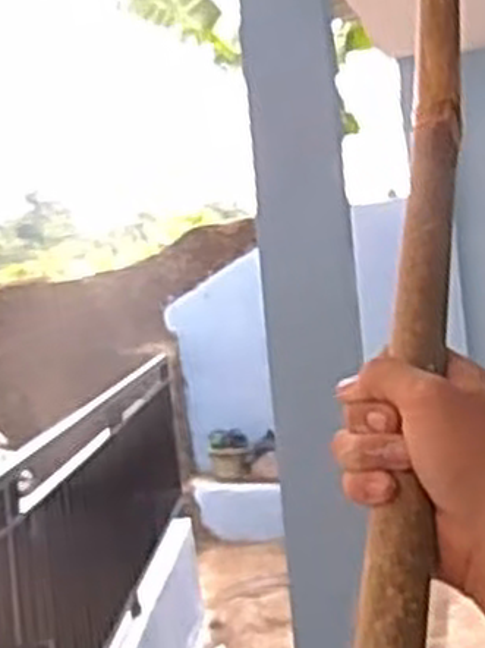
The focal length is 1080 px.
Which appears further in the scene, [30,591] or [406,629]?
[30,591]

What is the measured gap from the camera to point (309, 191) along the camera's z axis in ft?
6.934

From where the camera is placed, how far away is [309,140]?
209.3cm

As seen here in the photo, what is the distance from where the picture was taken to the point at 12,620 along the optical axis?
2.349 meters

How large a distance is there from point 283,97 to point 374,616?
1.707m

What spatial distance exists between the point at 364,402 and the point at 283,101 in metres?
1.620

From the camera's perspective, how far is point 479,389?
50.3cm

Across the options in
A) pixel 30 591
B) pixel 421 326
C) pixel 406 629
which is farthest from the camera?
pixel 30 591

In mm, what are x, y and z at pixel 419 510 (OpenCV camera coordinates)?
(77, 81, 490)

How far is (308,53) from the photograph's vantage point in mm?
2040

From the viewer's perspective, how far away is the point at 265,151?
6.890ft

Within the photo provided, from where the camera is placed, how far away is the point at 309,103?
2078mm

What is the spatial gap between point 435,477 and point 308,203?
166.1 cm

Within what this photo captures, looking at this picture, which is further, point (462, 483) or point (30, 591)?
point (30, 591)

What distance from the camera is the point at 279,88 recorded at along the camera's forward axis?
2.077 metres

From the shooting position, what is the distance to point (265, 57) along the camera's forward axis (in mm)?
2068

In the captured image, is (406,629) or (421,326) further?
(421,326)

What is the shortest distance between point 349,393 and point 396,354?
0.109ft

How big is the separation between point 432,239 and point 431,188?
37 millimetres

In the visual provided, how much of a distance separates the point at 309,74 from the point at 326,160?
169 millimetres

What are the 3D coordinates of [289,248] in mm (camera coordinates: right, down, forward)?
(91, -150, 2136)

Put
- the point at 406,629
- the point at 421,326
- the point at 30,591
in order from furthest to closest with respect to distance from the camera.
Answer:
the point at 30,591 → the point at 421,326 → the point at 406,629

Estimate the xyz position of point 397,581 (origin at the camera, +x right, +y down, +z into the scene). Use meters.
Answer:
(0.065, 0.108, 0.473)
